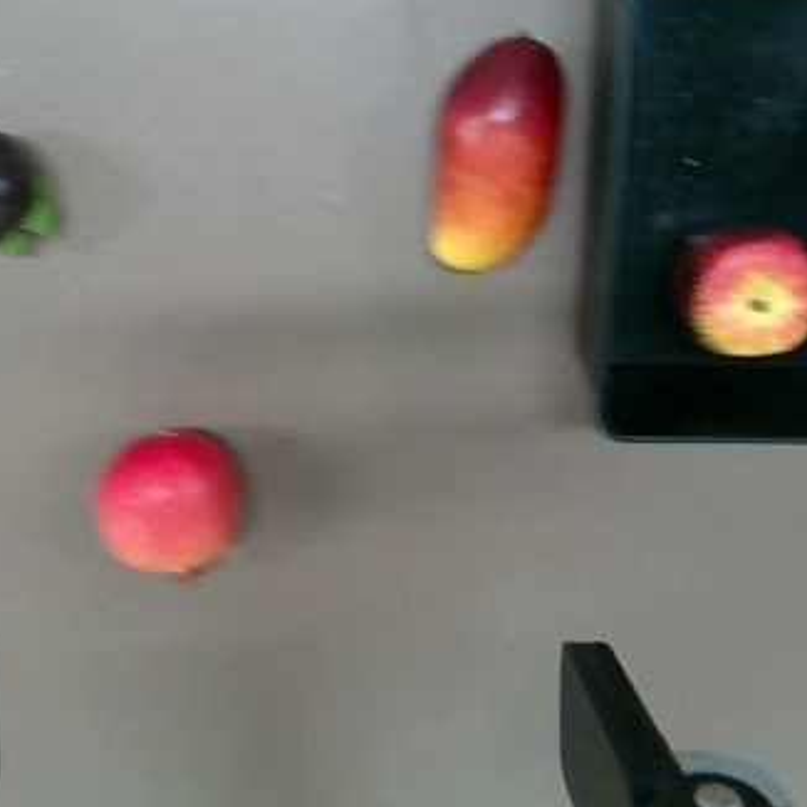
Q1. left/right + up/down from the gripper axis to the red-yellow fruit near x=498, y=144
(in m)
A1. 0.085 m to the right / 0.113 m up

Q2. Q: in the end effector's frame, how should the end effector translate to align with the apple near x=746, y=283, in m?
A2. 0.207 m to the right / 0.046 m up

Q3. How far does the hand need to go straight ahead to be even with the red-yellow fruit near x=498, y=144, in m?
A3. 0.313 m

